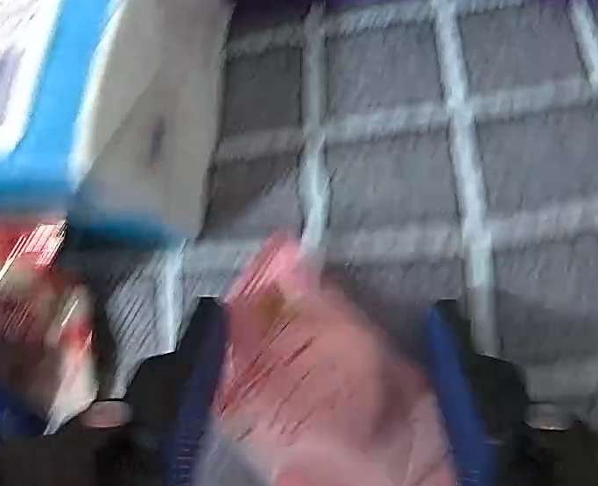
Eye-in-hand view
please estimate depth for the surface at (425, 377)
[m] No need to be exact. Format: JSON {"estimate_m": 0.12}
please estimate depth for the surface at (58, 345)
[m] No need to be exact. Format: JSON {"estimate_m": 0.15}
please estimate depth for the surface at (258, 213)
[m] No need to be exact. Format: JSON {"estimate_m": 0.15}
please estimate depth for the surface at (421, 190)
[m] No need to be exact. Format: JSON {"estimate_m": 0.14}
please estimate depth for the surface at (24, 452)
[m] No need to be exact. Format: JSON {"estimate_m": 0.07}
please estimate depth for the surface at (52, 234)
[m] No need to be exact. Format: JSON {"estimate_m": 0.13}
